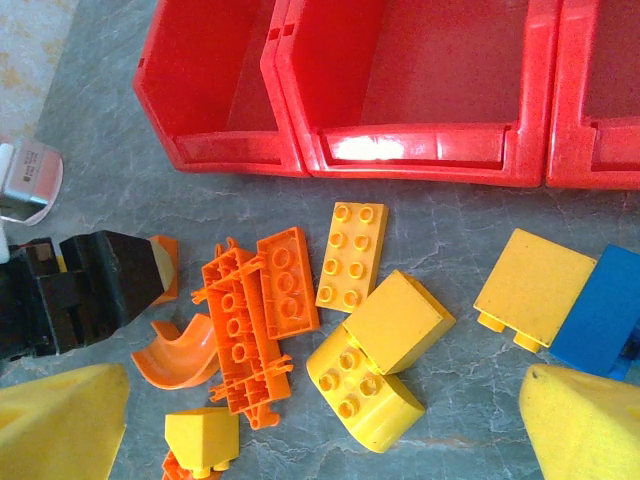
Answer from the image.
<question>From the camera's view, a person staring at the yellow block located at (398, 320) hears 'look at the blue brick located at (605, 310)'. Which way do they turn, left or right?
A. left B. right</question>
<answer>B</answer>
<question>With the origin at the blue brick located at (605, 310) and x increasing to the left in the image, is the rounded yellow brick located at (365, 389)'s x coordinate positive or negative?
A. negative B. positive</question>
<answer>B</answer>
